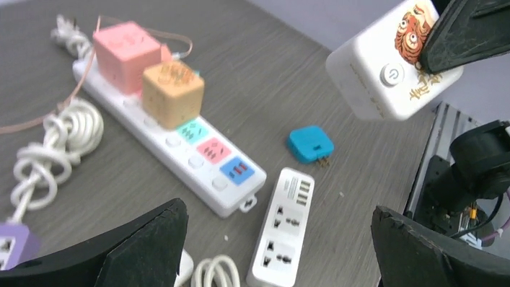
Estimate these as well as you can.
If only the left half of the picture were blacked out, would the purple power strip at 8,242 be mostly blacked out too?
yes

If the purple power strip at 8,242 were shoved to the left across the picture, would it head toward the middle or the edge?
the edge

